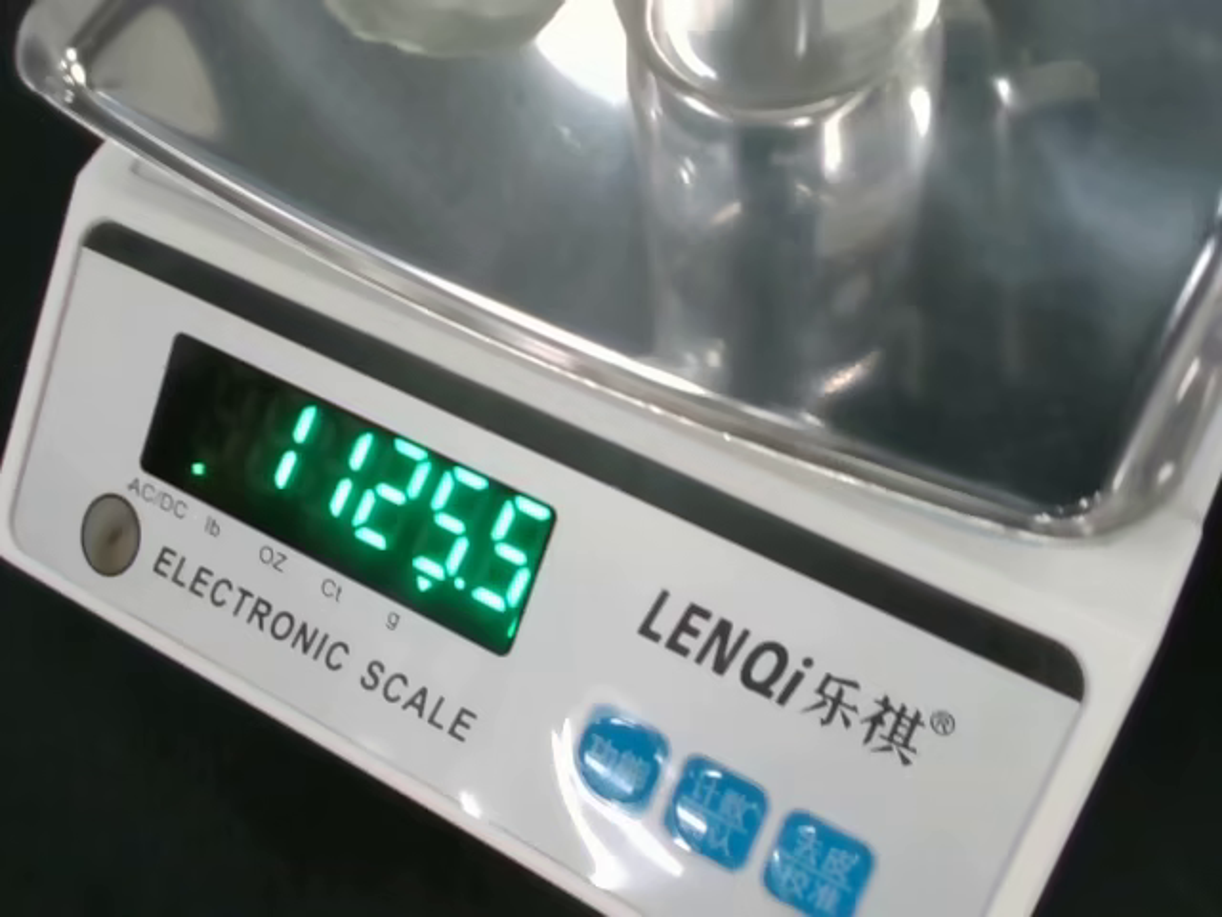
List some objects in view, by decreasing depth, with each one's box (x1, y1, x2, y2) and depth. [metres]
- shiny metal cylinder: [619, 0, 939, 109], 0.175 m
- white electronic scale: [0, 0, 1222, 917], 0.169 m

